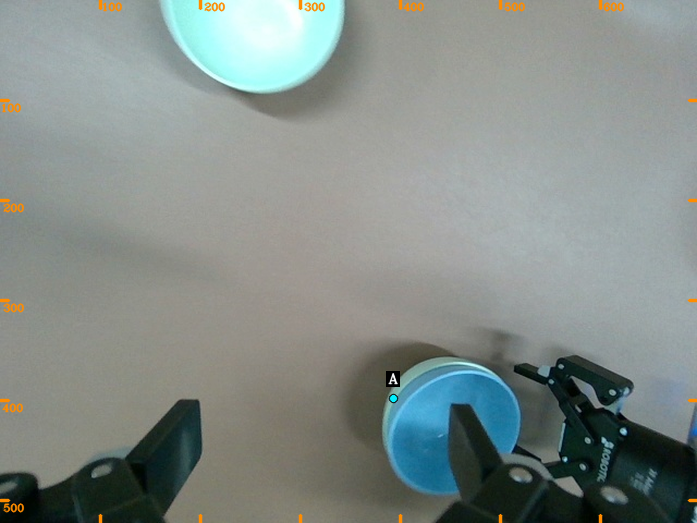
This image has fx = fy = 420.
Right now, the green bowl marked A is 10 in from the gripper tips.
